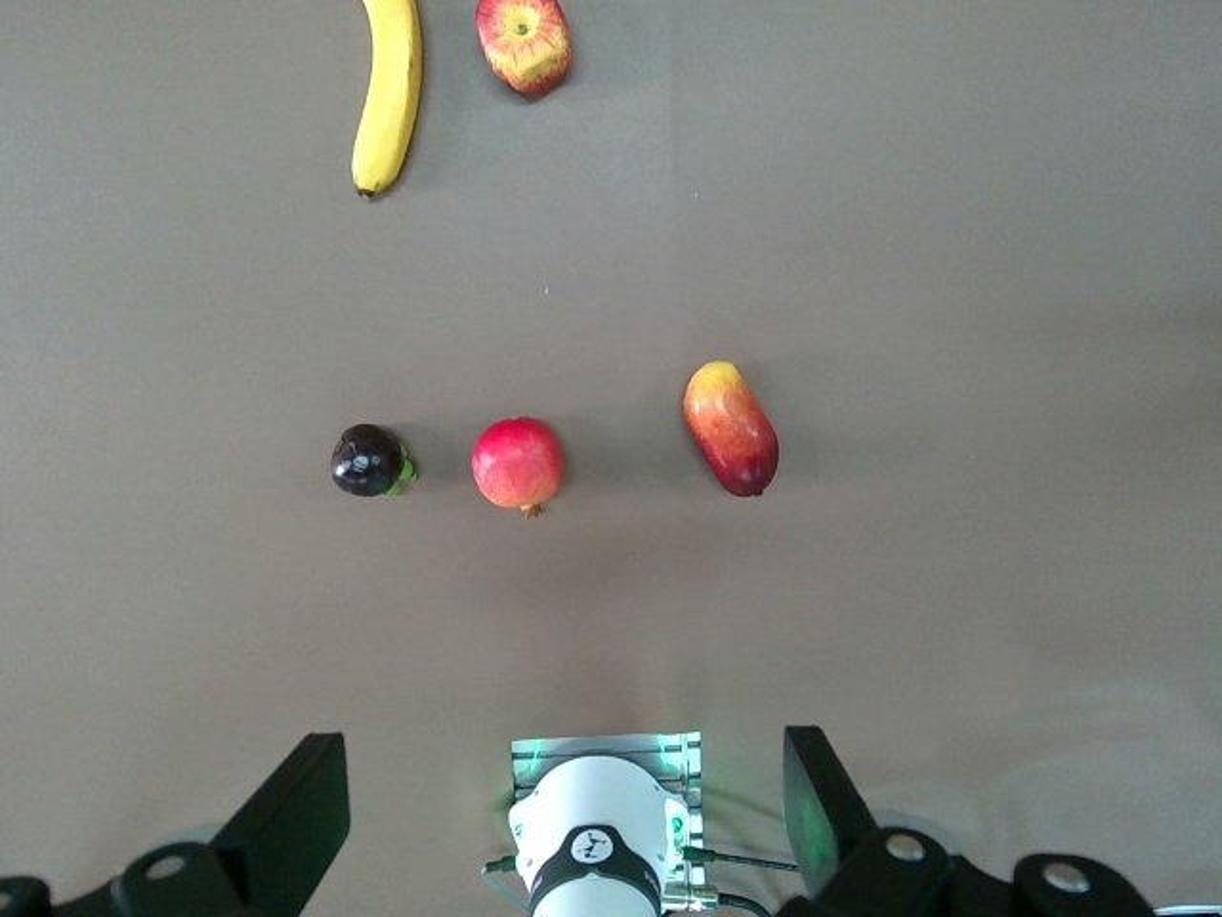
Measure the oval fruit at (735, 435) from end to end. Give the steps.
Actual span ~ 11.5 cm
Edge pixels: (699, 370), (764, 487)
Span in the image = sqrt((764 - 699)**2 + (487 - 370)**2) = 134 px
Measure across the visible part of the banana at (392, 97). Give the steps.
Actual span ~ 3.8 cm
Edge pixels: (368, 96), (419, 100)
Span in the image = sqrt((419 - 368)**2 + (100 - 96)**2) = 51 px
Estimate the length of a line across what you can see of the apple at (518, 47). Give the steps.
Actual span ~ 6.5 cm
Edge pixels: (482, 47), (569, 47)
Span in the image = 569 - 482 = 87 px
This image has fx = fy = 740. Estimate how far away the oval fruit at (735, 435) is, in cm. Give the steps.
Depth = focal length * actual span / span in the image = 740 * 11.5 / 134 = 63.5 cm
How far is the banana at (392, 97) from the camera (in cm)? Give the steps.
Depth = focal length * actual span / span in the image = 740 * 3.8 / 51 = 55.1 cm
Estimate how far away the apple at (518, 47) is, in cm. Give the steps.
Depth = focal length * actual span / span in the image = 740 * 6.5 / 87 = 55.3 cm
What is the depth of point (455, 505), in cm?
69.6
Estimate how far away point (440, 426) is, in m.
0.672
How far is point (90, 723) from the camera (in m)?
0.770
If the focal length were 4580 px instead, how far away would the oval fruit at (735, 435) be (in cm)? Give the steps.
Depth = focal length * actual span / span in the image = 4580 * 11.5 / 134 = 393.1 cm
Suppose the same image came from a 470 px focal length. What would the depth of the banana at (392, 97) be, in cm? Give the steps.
Depth = focal length * actual span / span in the image = 470 * 3.8 / 51 = 35.0 cm
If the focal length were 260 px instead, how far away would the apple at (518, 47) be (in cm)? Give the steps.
Depth = focal length * actual span / span in the image = 260 * 6.5 / 87 = 19.4 cm
